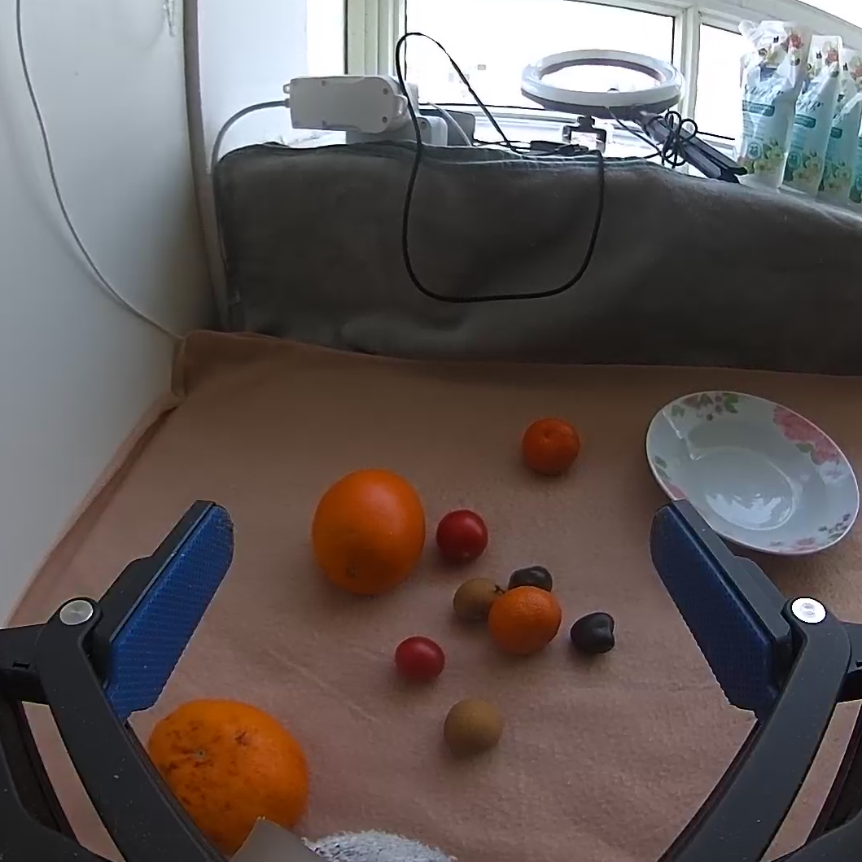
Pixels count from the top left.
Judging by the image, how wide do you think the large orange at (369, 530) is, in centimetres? 6.2 centimetres.
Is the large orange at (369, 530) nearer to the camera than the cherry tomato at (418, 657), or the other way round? The cherry tomato.
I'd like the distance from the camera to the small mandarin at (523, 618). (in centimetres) 21.8 centimetres.
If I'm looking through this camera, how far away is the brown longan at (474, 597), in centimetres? 24.3 centimetres.
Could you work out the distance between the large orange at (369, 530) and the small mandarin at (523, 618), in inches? 3.5 inches.
